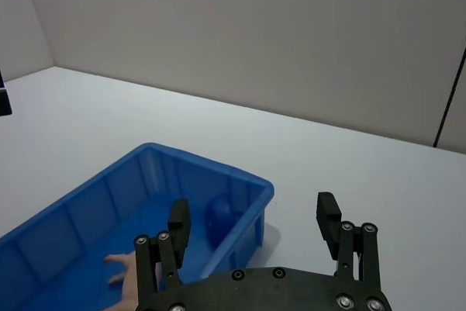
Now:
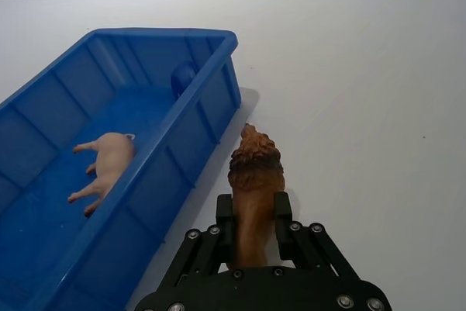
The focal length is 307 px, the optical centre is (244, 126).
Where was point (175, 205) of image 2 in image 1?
out of view
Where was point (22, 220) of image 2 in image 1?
out of view
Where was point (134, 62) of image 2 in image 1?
[174, 177]
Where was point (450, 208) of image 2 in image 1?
out of view
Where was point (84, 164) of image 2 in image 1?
[108, 272]
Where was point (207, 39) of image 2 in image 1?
[248, 183]
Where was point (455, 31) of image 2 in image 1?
[462, 212]
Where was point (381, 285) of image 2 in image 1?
out of view
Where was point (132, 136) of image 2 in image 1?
hidden
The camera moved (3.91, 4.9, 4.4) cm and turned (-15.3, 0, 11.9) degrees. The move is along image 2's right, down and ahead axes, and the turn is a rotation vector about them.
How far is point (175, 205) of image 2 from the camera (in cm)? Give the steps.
Match in image 1: out of view, so can't triangulate
Depth ~ 22.6 cm
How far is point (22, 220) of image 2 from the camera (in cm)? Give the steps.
Match in image 1: out of view, so can't triangulate
Depth ~ 25.4 cm
